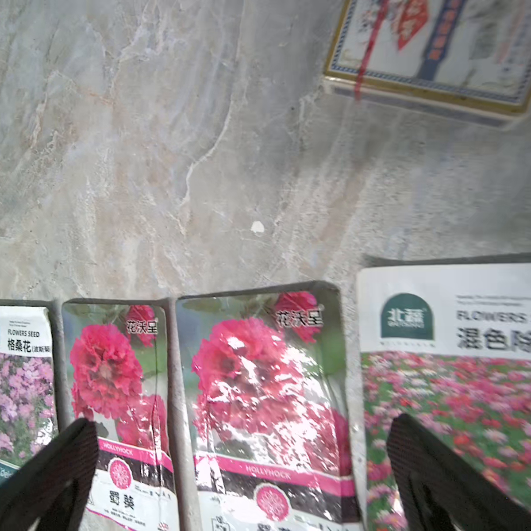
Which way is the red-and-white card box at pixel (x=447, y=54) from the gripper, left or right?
right
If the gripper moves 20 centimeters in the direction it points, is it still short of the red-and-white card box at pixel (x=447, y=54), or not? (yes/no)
No
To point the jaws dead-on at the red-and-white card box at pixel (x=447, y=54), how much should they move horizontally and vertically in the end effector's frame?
Right: 9.6 centimeters / up: 10.7 centimeters
